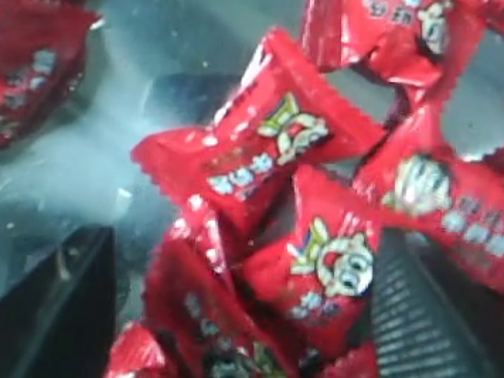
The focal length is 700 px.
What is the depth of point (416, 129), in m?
0.132
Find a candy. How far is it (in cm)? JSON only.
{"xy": [286, 119], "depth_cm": 12.8}
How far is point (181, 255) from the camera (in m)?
0.127
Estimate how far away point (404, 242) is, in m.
0.109
